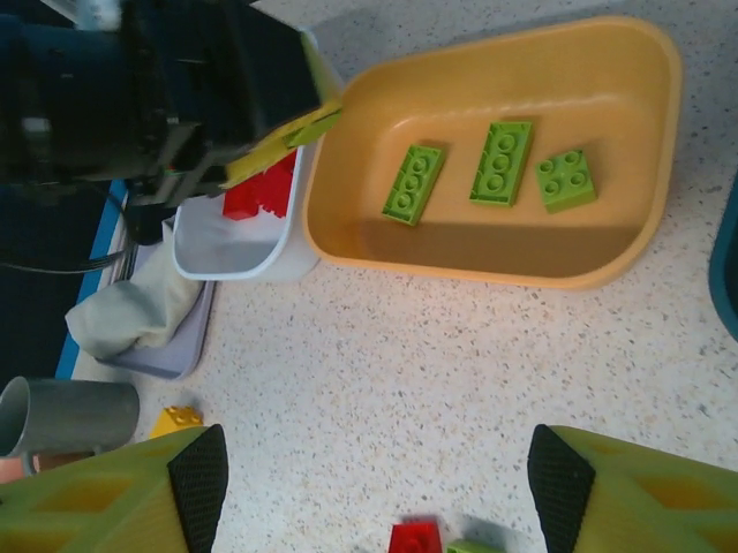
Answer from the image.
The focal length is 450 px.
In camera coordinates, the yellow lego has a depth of 44cm.
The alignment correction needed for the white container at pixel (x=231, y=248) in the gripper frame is 16cm to the left and 11cm down.
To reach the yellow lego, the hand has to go left.
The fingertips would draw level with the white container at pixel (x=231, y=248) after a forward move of 39cm.
